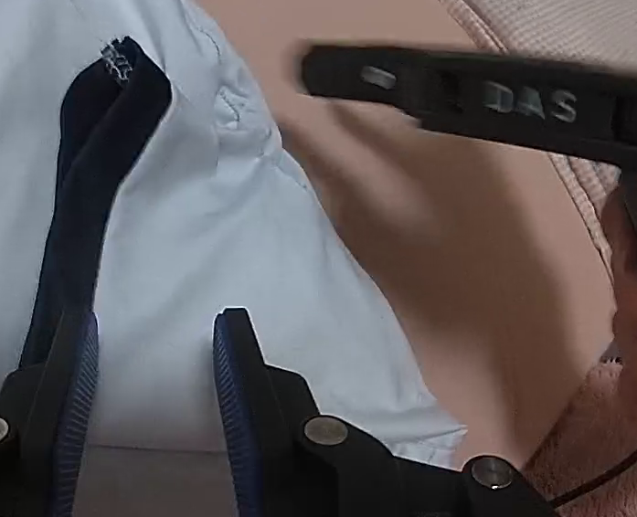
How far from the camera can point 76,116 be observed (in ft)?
0.473

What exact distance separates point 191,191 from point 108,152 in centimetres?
2.7

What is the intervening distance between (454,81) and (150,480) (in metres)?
0.116

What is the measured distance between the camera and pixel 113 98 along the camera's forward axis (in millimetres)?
148

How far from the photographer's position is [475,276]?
264 millimetres

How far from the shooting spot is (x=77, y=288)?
129 mm

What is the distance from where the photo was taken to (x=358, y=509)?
0.072 m

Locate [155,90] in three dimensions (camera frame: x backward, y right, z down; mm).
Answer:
(-153, -46, -48)

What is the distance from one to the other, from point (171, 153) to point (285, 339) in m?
0.061

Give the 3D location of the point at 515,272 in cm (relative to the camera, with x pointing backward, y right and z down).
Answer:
(-28.6, 10.5, 1.0)

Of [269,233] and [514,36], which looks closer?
[269,233]

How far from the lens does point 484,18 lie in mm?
370

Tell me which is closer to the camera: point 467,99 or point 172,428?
point 467,99

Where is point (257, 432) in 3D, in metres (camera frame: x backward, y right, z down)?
(-0.088, -0.009, 0.028)

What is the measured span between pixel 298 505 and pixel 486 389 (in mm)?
183

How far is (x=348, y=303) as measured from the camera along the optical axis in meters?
0.172

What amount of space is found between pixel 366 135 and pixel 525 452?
0.166 m

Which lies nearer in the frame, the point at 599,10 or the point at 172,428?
the point at 172,428

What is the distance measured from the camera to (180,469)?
0.137 meters

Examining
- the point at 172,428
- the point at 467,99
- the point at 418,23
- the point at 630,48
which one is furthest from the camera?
the point at 630,48

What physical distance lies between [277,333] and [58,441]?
0.084 meters

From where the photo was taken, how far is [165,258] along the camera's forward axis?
14.8cm

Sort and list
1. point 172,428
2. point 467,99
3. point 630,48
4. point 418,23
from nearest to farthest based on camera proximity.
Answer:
point 467,99
point 172,428
point 418,23
point 630,48
